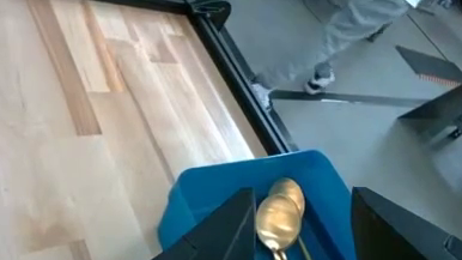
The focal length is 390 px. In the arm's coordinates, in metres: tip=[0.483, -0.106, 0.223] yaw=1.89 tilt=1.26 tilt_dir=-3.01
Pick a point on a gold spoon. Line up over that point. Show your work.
Gold spoon: pixel (279, 221)
Spot straight below the gripper: below the picture
Gap right in the picture ≈ 0.102 m
Gap up in the picture ≈ 0.159 m
Picture right, in the arm's axes = (cos(yaw), sin(yaw)) = (cos(1.89), sin(1.89)) = (-0.314, 0.949)
Picture up, in the arm's axes = (-sin(yaw), cos(yaw)) = (-0.949, -0.314)
Move = gap right × picture right + gap up × picture up = 0.102 × (-0.314, 0.949) + 0.159 × (-0.949, -0.314) = (-0.183, 0.047) m
New position = tip + move = (0.483, -0.106) + (-0.183, 0.047) = (0.300, -0.059) m
Distance to move = √((-0.183)² + 0.047²) = 0.189 m
Lined up before the move (within 0.02 m)? 0.189 ≥ 0.02, so no
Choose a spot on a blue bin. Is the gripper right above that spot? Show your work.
Blue bin: pixel (207, 185)
Spot straight below the gripper: below the picture
Gap right in the picture ≈ 0.020 m
Gap up in the picture ≈ 0.154 m
Picture right, in the arm's axes = (cos(yaw), sin(yaw)) = (cos(1.89), sin(1.89)) = (-0.314, 0.949)
Picture up, in the arm's axes = (-sin(yaw), cos(yaw)) = (-0.949, -0.314)
Move = gap right × picture right + gap up × picture up = 0.020 × (-0.314, 0.949) + 0.154 × (-0.949, -0.314) = (-0.152, -0.029) m
New position = tip + move = (0.483, -0.106) + (-0.152, -0.029) = (0.331, -0.135) m
Distance to move = √((-0.152)² + (-0.029)²) = 0.155 m
Lined up (within 0.02 m)? 0.155 ≥ 0.02, so no
